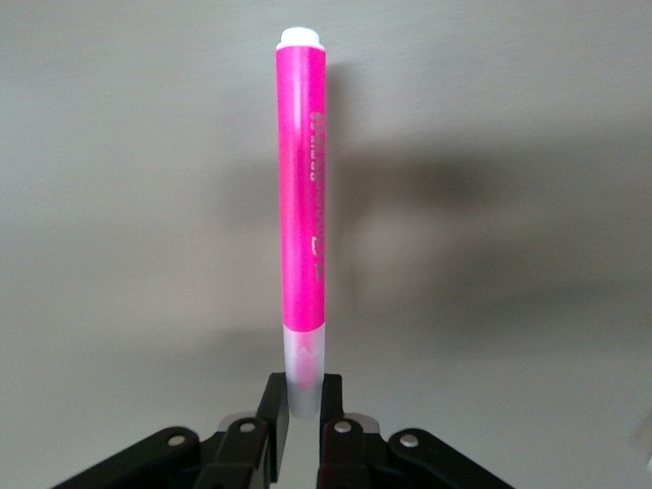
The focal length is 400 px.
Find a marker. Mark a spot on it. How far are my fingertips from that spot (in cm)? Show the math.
Where the fingertips would meet: pixel (304, 398), depth ≈ 16.4 cm
Marker: pixel (304, 204), depth ≈ 12.3 cm
Forward = object depth − fingertip depth = 12.3 − 16.4 = -4.1 cm
Right of the fingertips ≈ 0.3 cm
Down from the fingertips ≈ -7.6 cm
Total distance = √(forward² + right² + down²) = √((-4.1)² + 0.3² + (-7.6)²) = 8.6 cm
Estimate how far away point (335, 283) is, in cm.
19.5
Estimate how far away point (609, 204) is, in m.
0.166
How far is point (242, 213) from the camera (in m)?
0.185
